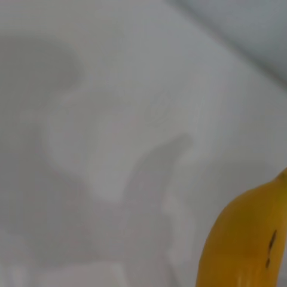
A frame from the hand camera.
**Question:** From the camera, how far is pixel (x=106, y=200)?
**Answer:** ~30.7 centimetres

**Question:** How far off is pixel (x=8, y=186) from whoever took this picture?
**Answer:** ~27.8 centimetres

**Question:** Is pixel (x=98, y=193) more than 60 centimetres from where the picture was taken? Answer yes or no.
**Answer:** No

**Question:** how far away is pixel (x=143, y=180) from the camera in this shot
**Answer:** ~32.8 centimetres

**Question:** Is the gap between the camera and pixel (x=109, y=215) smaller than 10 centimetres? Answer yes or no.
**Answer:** No

